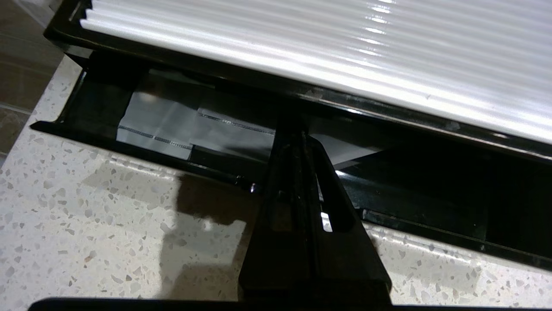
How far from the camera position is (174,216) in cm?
15.3

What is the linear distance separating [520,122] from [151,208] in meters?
0.17

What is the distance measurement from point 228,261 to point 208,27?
11.1 centimetres

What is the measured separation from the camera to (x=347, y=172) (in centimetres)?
14.5

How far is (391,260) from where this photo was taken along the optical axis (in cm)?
14.7

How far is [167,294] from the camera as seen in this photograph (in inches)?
5.57

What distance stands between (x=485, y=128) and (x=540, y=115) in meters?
0.02

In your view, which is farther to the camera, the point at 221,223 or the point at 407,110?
the point at 221,223

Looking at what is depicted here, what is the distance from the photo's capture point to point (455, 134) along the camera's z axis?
0.09 m

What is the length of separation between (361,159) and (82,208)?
15.3 centimetres

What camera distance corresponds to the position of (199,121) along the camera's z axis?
0.478 ft

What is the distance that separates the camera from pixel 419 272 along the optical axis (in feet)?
0.48

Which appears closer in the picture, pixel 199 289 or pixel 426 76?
pixel 426 76

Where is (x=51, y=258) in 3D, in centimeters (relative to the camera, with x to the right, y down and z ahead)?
(-11.9, 5.3, 14.7)

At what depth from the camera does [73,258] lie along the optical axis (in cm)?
14.7

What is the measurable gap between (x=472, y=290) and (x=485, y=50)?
118 millimetres

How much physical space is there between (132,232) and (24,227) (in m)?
0.06

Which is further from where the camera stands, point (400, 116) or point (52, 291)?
point (52, 291)

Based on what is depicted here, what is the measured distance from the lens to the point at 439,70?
100mm

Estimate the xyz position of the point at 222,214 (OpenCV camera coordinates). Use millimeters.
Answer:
(-30, 30, 153)

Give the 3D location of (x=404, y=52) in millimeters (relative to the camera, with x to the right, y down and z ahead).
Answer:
(47, -39, 101)
